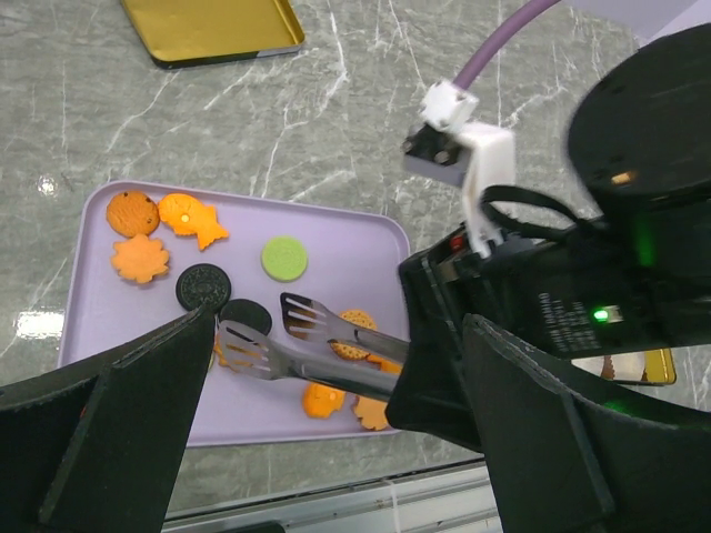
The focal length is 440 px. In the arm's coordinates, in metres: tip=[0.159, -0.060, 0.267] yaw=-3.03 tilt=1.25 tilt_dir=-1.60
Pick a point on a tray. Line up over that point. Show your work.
Tray: at (333, 239)
Where the gripper would land: (229, 381)
Error right in the image ≈ 0.090 m
Error up in the image ≈ 0.147 m
Image right, in the arm's axes = (cos(yaw), sin(yaw)) = (cos(-3.03), sin(-3.03)) = (-0.994, -0.111)
Image up, in the arm's axes = (-sin(yaw), cos(yaw)) = (0.111, -0.994)
Move = error right * image right + error up * image up = 0.090 * (-0.994, -0.111) + 0.147 * (0.111, -0.994) = (-0.073, -0.156) m
Target = tip + move = (0.159, -0.060) + (-0.073, -0.156) = (0.086, -0.216) m
Length of the move = sqrt((-0.073)^2 + (-0.156)^2) = 0.172 m
Lined up before moving (within 0.02 m)? 0.172 >= 0.02, so no
